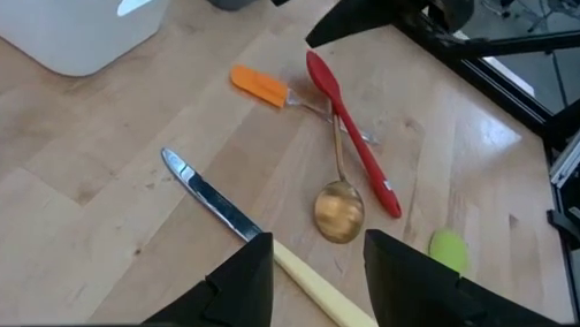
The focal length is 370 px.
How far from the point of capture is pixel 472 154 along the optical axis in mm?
499

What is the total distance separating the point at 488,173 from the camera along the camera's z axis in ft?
1.61

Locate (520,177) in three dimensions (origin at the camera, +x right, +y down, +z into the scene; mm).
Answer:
(323, 21, 526)

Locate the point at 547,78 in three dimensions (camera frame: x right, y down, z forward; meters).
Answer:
(2.373, -0.778, 3.501)

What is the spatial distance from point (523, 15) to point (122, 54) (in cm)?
436.7

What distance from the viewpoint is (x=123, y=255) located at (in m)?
0.23

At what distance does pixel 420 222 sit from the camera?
37.4 cm

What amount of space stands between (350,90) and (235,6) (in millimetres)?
163

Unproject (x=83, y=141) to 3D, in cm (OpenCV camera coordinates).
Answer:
(-14.5, -1.6, 25.7)

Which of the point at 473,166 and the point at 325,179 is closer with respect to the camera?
the point at 325,179

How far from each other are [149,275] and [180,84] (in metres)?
0.17

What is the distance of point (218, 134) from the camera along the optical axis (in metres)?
0.32

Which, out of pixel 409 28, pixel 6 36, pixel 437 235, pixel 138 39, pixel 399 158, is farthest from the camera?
pixel 409 28

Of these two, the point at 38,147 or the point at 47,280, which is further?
the point at 38,147

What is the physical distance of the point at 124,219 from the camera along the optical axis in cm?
23.9

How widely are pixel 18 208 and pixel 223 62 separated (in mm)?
223

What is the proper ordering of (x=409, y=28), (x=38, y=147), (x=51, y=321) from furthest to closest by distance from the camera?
(x=409, y=28) > (x=38, y=147) > (x=51, y=321)

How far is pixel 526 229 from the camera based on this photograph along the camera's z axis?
458mm

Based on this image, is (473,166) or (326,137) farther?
(473,166)

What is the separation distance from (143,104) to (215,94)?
6.8 cm

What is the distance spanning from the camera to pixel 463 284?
0.232 feet

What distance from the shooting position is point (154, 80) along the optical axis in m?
0.32

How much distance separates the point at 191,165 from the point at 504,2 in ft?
14.19
